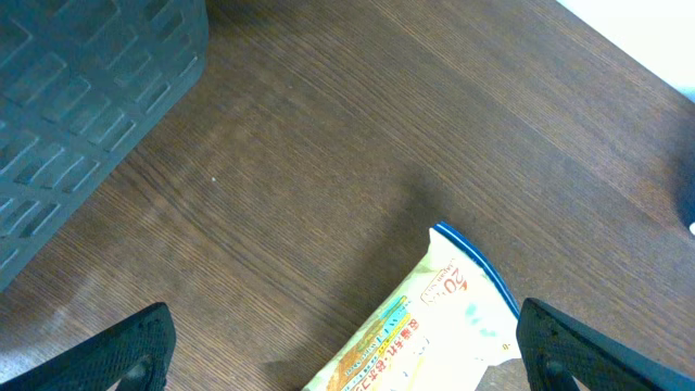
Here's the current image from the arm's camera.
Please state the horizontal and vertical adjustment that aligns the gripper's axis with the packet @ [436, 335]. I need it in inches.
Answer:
It's 2.6 in to the right and 5.4 in down.
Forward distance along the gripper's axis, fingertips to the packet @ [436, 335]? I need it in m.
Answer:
0.120 m more.
